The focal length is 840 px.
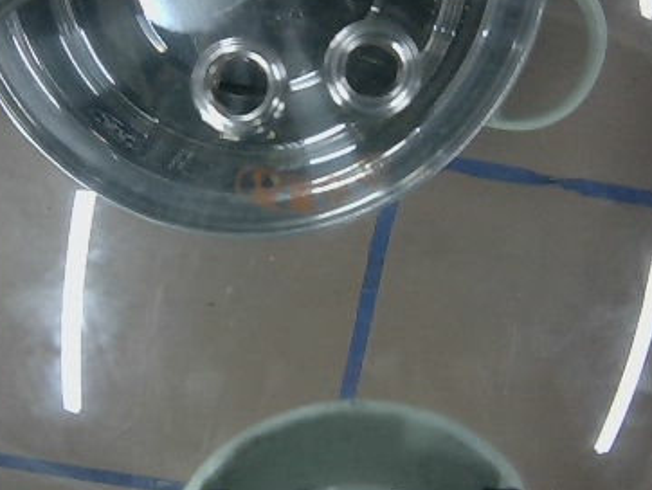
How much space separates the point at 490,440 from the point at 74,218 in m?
0.292

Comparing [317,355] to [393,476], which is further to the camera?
[317,355]

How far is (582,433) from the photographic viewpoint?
21.26 inches

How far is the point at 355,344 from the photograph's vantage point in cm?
51.8

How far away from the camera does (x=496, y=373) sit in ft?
1.729

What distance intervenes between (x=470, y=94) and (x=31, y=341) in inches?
11.70

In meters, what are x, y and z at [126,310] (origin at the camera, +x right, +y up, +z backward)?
(-0.118, -0.039, -0.492)

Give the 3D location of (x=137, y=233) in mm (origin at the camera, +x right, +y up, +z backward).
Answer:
(-108, 7, -479)

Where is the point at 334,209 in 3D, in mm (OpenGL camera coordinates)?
(3, 15, -360)

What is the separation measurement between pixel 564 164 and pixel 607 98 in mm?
44

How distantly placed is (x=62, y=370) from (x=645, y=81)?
1.240 feet

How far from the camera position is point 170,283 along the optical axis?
49.3cm

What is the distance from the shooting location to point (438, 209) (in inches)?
19.58

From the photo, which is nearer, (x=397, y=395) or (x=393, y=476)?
(x=393, y=476)

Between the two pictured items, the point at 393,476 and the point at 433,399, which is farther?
the point at 433,399

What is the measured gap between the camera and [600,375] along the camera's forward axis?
0.530 meters

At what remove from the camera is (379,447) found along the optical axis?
0.150 meters

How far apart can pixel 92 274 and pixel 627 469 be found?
35.9 centimetres

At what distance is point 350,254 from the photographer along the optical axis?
1.650 ft

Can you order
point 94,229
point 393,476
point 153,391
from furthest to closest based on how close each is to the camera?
point 153,391 → point 94,229 → point 393,476

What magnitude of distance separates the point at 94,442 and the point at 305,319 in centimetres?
14.9

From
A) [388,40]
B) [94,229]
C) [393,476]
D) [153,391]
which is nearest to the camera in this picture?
[393,476]

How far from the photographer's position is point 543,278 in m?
0.511
